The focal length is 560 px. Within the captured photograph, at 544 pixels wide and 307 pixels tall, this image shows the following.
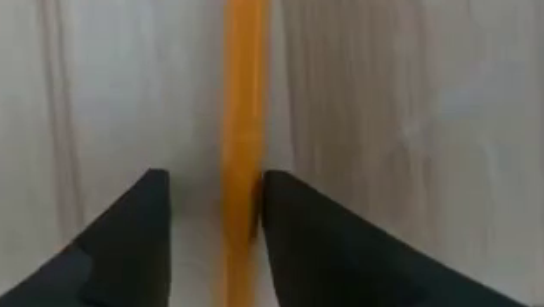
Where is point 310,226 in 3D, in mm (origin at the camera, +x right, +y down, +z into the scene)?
(5, 10, 85)

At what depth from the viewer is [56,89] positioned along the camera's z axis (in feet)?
0.32

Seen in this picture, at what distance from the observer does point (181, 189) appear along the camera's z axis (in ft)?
0.34

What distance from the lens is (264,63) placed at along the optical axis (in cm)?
10.1

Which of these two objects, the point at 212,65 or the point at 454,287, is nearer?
the point at 454,287

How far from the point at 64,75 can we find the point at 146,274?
0.04 metres

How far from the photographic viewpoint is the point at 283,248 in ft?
0.32

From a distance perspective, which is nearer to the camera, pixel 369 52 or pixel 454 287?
pixel 454 287

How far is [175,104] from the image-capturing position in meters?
0.10

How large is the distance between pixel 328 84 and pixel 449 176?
0.090 feet

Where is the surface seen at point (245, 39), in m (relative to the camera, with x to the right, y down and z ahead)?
(-0.005, -0.020, 0.098)

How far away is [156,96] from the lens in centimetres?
10.1

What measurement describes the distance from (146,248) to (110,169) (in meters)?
0.03

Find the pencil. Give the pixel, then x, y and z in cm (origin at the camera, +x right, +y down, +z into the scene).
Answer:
(245,44), at (-0.5, -1.9, 9.9)

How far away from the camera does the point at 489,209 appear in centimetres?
11.1

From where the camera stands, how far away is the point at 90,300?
0.195 ft

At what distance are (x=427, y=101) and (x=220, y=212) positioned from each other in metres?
0.04
